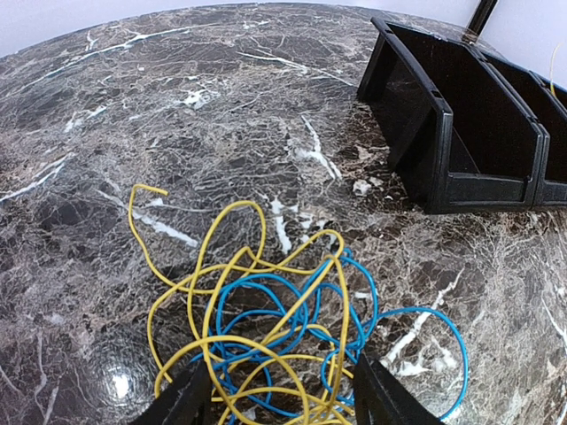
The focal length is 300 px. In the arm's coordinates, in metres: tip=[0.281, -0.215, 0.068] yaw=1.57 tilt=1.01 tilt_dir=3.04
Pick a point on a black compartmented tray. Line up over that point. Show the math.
Black compartmented tray: pixel (467, 155)
Spot straight below the gripper: (265, 380)
Error right in the image: about 0.196 m
Error up in the image: about 0.182 m
Image right, in the arm's axes = (cos(yaw), sin(yaw)) = (cos(1.57), sin(1.57)) = (0.001, 1.000)
Image up, in the arm's axes = (-sin(yaw), cos(yaw)) = (-1.000, 0.001)
Move = error right * image right + error up * image up = 0.196 * (0.001, 1.000) + 0.182 * (-1.000, 0.001) = (-0.182, 0.196) m
Target = tip + move = (0.281, -0.215) + (-0.182, 0.196) = (0.099, -0.019) m
Length of the move = sqrt((-0.182)^2 + 0.196^2) = 0.267 m
Lined up before the move (within 0.02 m)? 0.267 >= 0.02, so no
